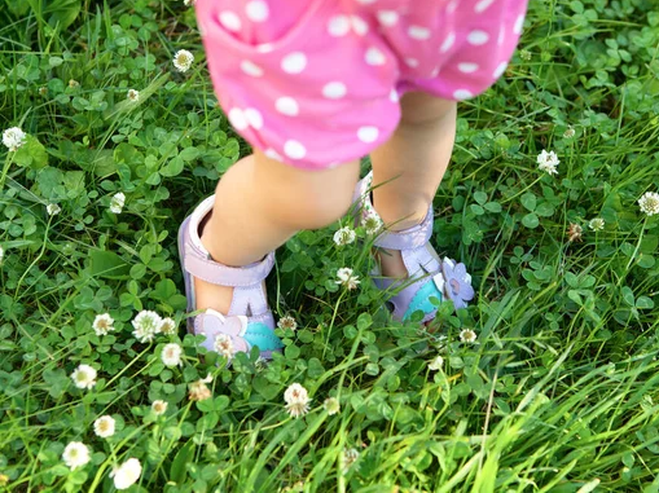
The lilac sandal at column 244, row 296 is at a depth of 95 cm.
